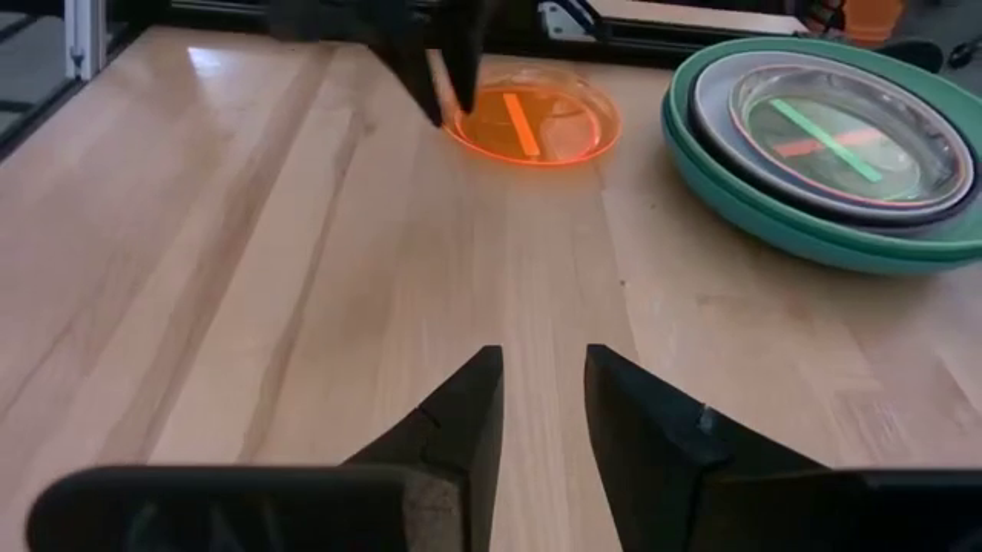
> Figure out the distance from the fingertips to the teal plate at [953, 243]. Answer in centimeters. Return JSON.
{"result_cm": 31.0}
